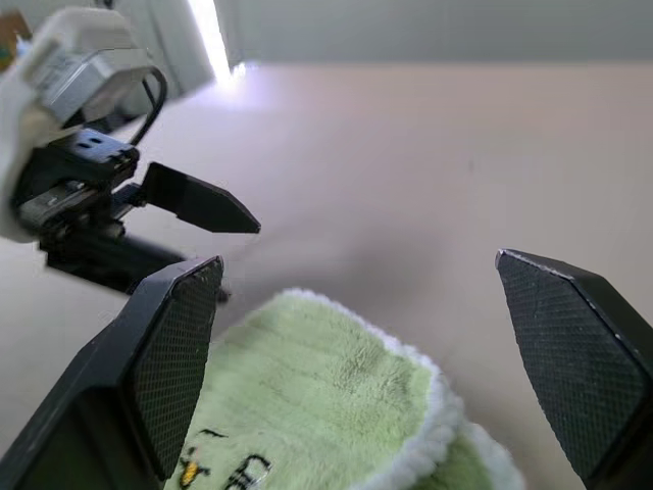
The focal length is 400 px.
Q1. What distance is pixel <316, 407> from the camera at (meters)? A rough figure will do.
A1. 0.18

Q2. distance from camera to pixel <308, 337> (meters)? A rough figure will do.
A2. 0.21

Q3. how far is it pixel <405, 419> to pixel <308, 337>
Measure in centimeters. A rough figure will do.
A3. 7

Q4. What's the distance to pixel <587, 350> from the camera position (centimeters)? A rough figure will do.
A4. 7

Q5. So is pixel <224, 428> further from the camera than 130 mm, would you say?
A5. yes

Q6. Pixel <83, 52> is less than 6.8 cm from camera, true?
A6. no

